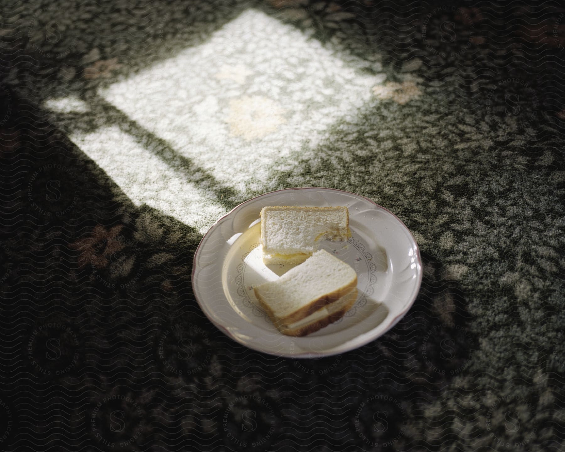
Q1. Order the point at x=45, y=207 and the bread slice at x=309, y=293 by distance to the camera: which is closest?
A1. The bread slice at x=309, y=293 is closer to the camera.

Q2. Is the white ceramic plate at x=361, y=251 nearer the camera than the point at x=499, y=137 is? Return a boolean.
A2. True

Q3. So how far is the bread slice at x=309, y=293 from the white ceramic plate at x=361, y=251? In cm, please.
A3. They're about 9.1 cm apart.

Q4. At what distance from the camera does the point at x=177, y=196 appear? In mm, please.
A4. 747 mm from the camera.

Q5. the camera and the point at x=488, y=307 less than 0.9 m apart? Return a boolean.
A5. True

